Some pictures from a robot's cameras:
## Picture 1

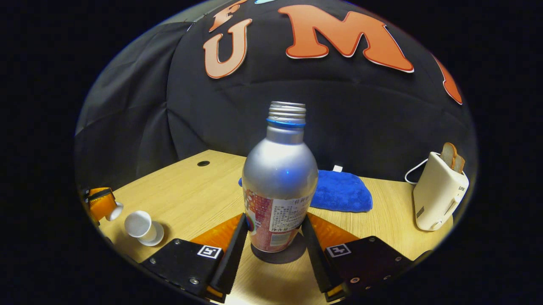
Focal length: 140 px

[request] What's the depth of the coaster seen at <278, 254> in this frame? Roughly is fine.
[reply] 6 inches
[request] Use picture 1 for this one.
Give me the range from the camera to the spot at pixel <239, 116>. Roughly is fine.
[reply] 18 inches
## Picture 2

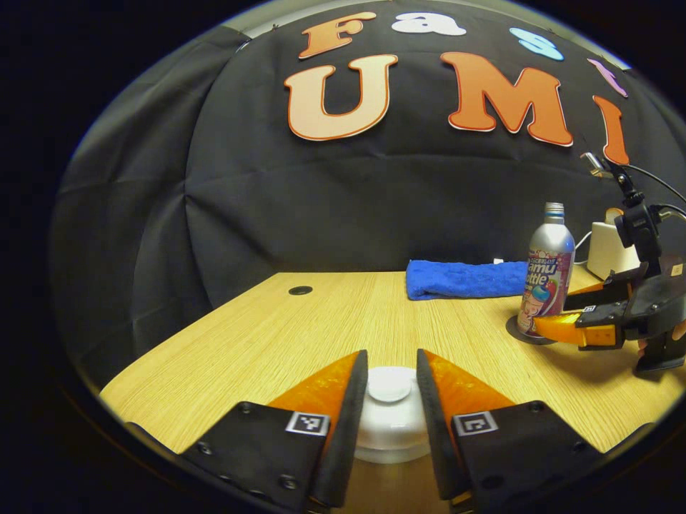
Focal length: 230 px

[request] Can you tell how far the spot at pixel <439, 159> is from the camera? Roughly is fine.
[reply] 18 inches
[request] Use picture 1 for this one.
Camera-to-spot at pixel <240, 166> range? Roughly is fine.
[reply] 18 inches
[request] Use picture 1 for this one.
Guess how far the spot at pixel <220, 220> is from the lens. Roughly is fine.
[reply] 9 inches
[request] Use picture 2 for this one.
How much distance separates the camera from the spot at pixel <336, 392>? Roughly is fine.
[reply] 4 inches
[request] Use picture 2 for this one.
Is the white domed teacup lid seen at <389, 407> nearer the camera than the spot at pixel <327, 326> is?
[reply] Yes
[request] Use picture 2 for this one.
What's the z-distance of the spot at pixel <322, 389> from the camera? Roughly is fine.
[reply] 4 inches
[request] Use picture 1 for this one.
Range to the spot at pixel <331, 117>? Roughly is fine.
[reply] 13 inches
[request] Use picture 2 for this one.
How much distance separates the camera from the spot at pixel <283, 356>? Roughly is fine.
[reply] 11 inches
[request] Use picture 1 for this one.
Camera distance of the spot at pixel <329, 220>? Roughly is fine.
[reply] 9 inches
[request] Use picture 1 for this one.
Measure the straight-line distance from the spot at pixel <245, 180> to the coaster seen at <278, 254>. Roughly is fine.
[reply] 6 inches
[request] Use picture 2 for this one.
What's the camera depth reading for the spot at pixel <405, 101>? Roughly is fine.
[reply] 16 inches
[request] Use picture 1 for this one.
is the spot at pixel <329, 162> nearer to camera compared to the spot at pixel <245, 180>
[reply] No
